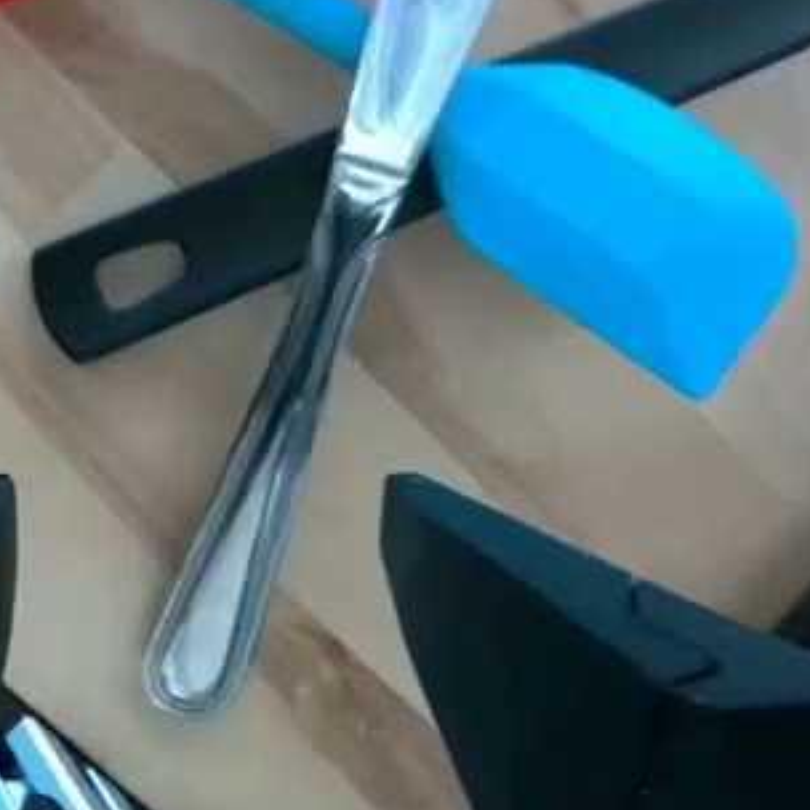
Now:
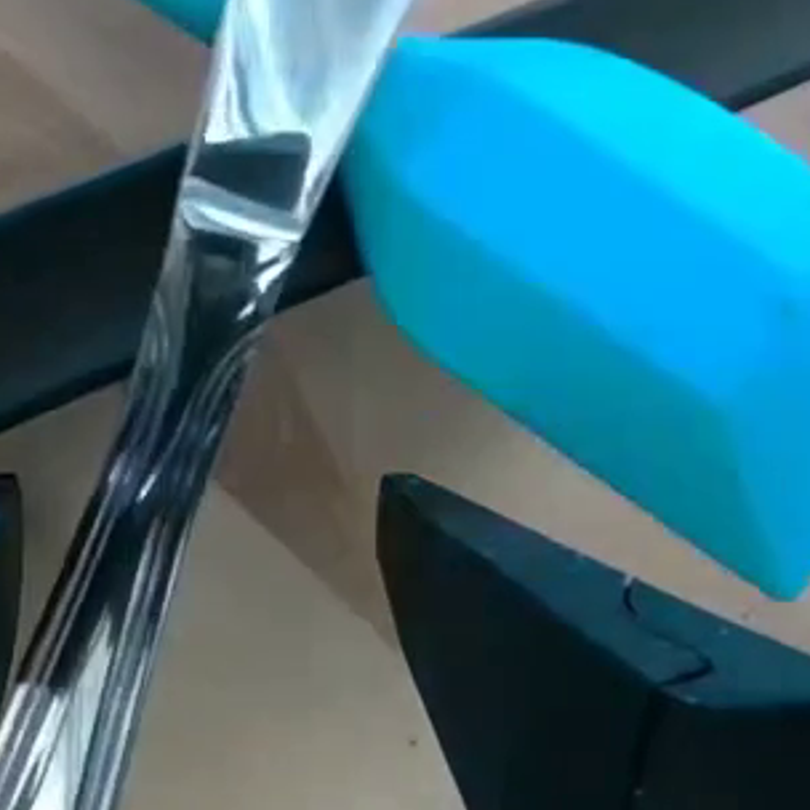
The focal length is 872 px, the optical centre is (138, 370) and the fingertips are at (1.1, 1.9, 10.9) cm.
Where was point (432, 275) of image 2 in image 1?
[485, 206]
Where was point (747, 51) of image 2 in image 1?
[680, 68]
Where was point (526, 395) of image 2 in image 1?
[539, 274]
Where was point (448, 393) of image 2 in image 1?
[493, 282]
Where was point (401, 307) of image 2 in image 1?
[465, 224]
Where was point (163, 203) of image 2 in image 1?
[324, 166]
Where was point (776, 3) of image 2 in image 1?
[701, 36]
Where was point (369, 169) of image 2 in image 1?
[446, 144]
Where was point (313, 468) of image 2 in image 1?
[402, 334]
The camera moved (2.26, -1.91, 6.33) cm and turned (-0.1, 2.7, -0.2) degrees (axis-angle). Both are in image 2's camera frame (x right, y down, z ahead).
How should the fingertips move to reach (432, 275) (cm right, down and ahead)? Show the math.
Match in image 1: (485, 206)
Lens distortion: small
Without the rotation = (485, 206) rotated by (0.1, -2.7, 0.2) degrees = (439, 208)
Parallax in y = 208 − 275 = -67 px
Pixels from centre = 208 − 370 = -162 px
Depth = (focal length × move down − pixels from centre × move ahead) ÷ parallax = (872 × (-1.91) − (-162) × 6.33) ÷ (-67) = (-1665.52 − (-1025.46)) ÷ (-67) = -640.06 ÷ (-67) = 9.6 cm
Right of the camera = (x − centre x) × depth ÷ focal length = (432 − 138) × 9.6 ÷ 872 = 3.2 cm
Down from the camera = (y − centre y) × depth ÷ focal length = (275 − 370) × 9.6 ÷ 872 = -1.0 cm
Offset = (right, down, depth) − fingertips = (3.2, -1.0, 9.6) − (1.1, 1.9, 10.9) = (2.1, -2.9, -1.3) cm
Between the fingers? no
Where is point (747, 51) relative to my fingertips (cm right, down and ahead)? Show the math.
Match in image 1: (680, 68)
Lens distortion: small
Without the rotation = (680, 68) rotated by (0.1, -2.7, 0.2) degrees = (626, 76)
Parallax in x = 626 − 747 = -121 px
Pixels from centre = 626 − 138 = 488 px
Depth = (focal length × move right − pixels from centre × move ahead) ÷ parallax = (872 × 2.26 − 488 × 6.33) ÷ (-121) = (1970.72 − 3089.04) ÷ (-121) = -1118.32 ÷ (-121) = 9.2 cm
Right of the camera = (x − centre x) × depth ÷ focal length = (747 − 138) × 9.2 ÷ 872 = 6.4 cm
Down from the camera = (y − centre y) × depth ÷ focal length = (51 − 370) × 9.2 ÷ 872 = -3.4 cm
Offset = (right, down, depth) − fingertips = (6.4, -3.4, 9.2) − (1.1, 1.9, 10.9) = (5.3, -5.3, -1.7) cm
Between the fingers? no
